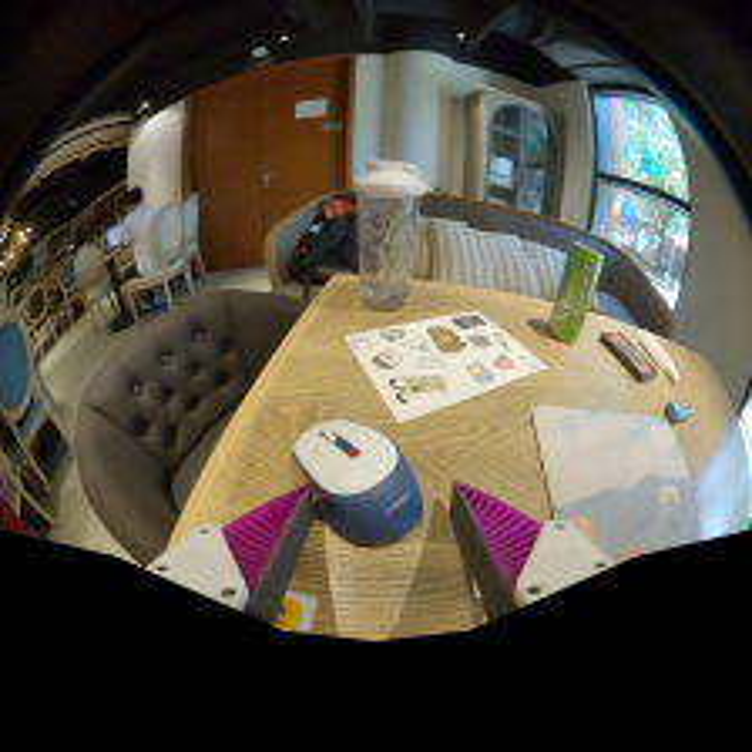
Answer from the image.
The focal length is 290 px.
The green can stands 14 cm high.
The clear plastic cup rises 21 cm from the table.
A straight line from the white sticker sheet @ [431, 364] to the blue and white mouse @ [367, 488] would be 21 cm long.
